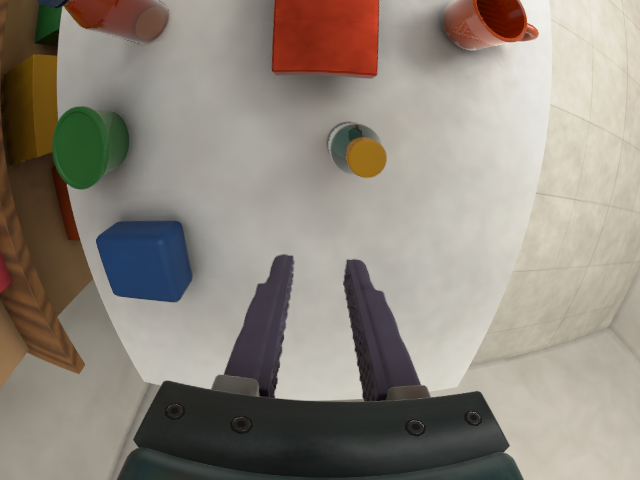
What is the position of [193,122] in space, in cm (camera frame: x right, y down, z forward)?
(-13.9, -13.0, 26.9)

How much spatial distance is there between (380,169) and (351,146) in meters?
0.026

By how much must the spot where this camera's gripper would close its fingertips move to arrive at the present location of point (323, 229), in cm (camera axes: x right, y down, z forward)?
(0.5, -3.0, 16.2)

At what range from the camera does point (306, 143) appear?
0.938ft

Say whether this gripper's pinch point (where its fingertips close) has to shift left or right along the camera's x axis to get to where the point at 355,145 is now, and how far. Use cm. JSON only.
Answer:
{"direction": "right", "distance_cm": 2.5}

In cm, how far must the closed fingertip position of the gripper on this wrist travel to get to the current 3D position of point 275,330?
7.4

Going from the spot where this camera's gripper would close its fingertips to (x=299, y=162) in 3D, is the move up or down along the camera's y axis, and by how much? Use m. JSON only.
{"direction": "up", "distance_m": 0.102}

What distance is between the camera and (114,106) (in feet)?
0.819

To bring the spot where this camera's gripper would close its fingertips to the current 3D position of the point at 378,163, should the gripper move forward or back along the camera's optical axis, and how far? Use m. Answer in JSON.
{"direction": "forward", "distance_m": 0.020}

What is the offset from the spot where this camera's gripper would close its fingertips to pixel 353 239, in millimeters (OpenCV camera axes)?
(41, -19, 169)

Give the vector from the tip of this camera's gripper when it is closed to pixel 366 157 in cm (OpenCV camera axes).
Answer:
(3.3, -7.5, 1.8)

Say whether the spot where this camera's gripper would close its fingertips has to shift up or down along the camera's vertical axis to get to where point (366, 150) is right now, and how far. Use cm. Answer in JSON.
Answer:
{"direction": "up", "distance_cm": 7.9}

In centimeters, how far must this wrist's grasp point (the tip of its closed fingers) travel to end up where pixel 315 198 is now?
15.9

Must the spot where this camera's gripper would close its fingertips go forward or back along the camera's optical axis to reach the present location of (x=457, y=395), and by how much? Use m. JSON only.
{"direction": "back", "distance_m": 0.110}

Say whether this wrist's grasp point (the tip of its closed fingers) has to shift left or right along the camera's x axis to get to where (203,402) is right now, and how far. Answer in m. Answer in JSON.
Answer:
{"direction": "left", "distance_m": 0.025}

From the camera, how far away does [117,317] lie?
0.389m

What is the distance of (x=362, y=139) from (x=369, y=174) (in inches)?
0.99

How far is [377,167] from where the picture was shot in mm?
189

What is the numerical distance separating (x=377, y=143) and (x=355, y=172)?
2.6 centimetres

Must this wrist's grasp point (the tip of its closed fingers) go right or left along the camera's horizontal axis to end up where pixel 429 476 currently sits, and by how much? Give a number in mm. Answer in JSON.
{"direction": "right", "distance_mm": 21}
